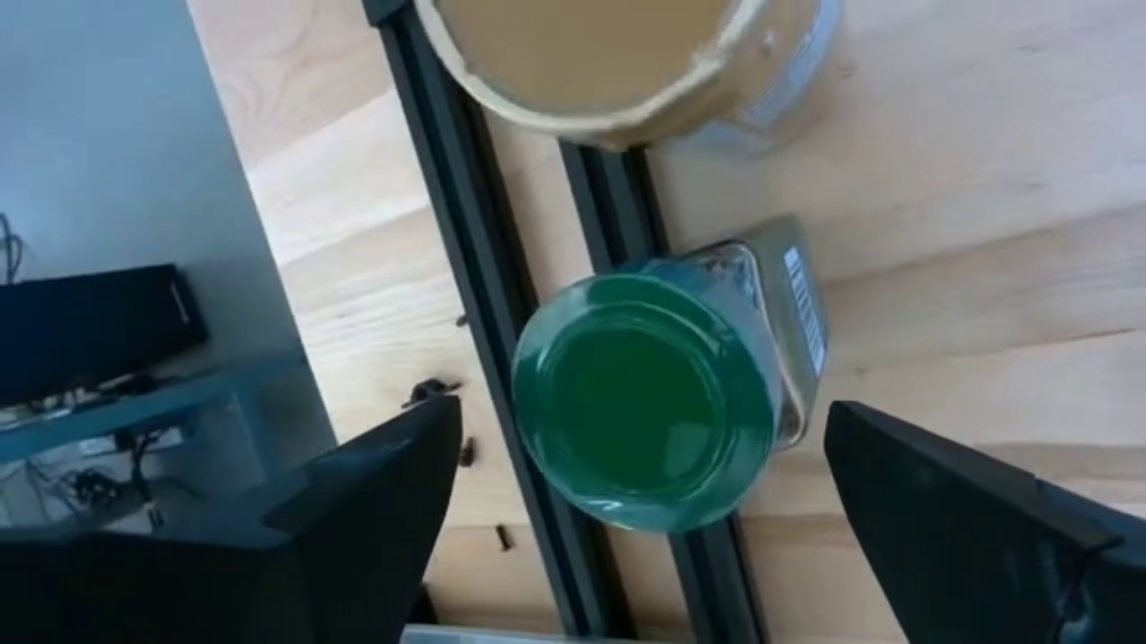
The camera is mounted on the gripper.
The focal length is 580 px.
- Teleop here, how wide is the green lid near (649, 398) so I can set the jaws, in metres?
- 0.05 m
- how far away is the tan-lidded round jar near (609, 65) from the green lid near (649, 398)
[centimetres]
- 5 cm
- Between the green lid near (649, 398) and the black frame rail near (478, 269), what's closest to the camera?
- The green lid
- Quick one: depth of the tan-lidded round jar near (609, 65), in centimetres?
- 8 cm
